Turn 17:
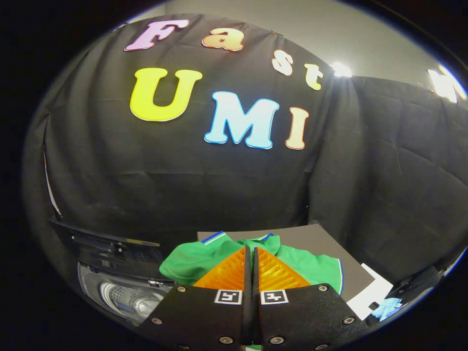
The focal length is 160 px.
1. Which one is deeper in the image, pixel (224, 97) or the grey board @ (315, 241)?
Pixel (224, 97), by depth.
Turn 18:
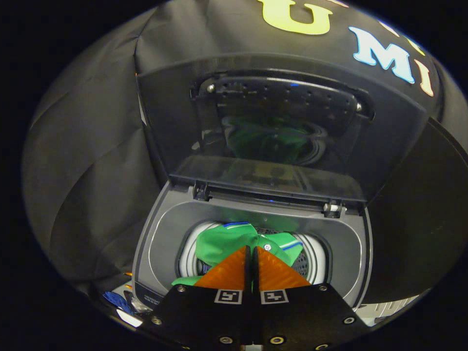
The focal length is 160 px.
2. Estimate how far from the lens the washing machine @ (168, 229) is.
Approximately 22.8 cm.
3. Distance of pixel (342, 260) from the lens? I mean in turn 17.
Roughly 25.3 cm.
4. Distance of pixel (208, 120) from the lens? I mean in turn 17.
Pixel (208, 120) sits about 72.1 cm away.
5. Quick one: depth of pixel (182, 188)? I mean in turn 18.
I'd say 26.6 cm.
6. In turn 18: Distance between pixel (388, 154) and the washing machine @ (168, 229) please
It comes to 34.0 cm.
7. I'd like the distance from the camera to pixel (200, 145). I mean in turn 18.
Looks like 20.0 cm.
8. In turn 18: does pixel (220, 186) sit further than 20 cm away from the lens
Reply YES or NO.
YES
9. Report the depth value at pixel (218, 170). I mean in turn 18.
Roughly 22.2 cm.
